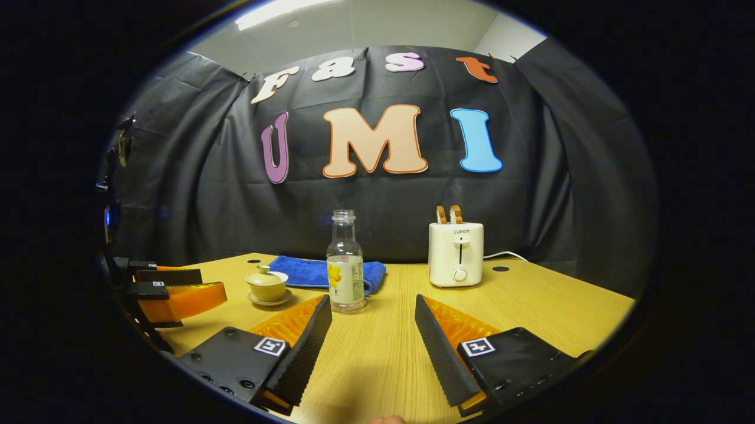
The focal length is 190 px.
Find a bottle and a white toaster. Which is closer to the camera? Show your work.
Bottle: pixel (344, 249), depth ≈ 29.6 cm
White toaster: pixel (455, 251), depth ≈ 38.2 cm
Comparison: 29.6 < 38.2
Closer to the camera: bottle
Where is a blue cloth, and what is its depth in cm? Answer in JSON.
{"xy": [305, 271], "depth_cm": 45.7}
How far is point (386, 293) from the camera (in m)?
0.405
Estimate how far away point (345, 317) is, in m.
0.285
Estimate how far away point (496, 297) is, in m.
0.309
